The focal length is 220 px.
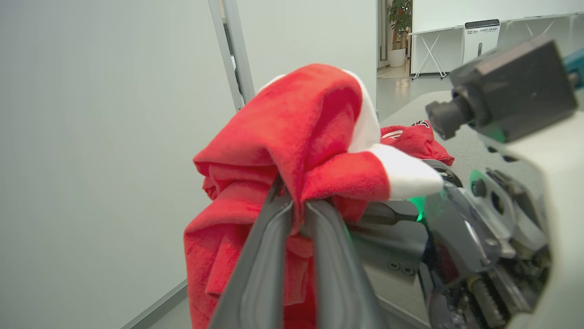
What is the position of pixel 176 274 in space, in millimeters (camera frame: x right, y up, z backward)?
(-321, -321, -612)

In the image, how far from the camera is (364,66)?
1.136m

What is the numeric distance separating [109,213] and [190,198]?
7.14 inches

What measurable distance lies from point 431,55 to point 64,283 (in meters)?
3.649

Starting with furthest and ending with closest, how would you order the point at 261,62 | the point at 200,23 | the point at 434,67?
the point at 434,67, the point at 261,62, the point at 200,23

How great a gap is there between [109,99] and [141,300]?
0.495m

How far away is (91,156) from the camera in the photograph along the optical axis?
43.4cm

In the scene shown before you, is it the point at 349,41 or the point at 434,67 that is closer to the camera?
the point at 349,41

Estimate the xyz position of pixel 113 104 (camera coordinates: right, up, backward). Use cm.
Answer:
(-36.5, 11.1, -44.6)

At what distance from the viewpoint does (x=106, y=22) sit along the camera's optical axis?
41.0 cm

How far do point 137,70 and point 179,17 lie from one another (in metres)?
0.161

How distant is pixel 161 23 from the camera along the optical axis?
48.0cm

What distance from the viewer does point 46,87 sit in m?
0.366

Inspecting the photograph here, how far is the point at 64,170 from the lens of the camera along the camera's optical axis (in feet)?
1.328

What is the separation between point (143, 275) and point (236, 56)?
62.7cm

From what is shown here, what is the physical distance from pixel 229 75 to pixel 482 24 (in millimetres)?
2322

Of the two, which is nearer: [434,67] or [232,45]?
[232,45]

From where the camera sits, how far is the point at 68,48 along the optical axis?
377 millimetres

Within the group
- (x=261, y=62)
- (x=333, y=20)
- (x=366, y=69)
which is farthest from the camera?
(x=366, y=69)

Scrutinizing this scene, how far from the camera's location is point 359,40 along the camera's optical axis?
1052mm

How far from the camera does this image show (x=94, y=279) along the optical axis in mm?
467

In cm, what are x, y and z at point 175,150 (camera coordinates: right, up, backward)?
(-29.0, 2.0, -55.8)
